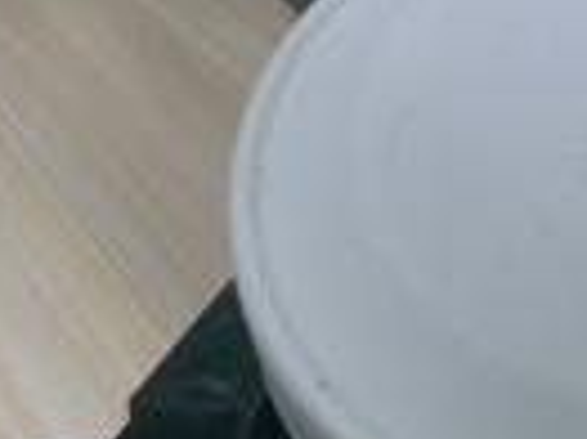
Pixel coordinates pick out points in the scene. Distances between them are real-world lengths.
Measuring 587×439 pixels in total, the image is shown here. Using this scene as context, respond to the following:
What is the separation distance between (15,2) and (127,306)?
114 millimetres

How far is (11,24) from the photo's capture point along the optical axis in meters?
0.286

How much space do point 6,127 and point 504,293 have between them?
0.219 metres

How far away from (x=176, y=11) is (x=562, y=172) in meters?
0.228

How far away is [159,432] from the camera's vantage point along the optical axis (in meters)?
0.074

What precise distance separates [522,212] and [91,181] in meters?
0.192

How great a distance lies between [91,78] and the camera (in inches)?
10.50

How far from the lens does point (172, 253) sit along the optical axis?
0.226m

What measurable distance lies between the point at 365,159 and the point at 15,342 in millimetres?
165

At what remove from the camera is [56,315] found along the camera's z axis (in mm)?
220

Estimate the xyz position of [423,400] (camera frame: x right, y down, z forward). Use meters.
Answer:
(0.007, 0.010, 0.055)

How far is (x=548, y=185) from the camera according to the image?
62mm

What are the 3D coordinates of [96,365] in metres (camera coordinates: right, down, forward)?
(-0.038, 0.029, 0.211)

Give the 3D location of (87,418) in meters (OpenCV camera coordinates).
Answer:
(-0.038, 0.039, 0.203)

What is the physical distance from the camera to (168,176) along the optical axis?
0.240 m

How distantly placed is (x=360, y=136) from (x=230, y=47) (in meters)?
0.203

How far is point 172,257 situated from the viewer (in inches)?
8.84

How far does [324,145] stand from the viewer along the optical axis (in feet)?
0.223
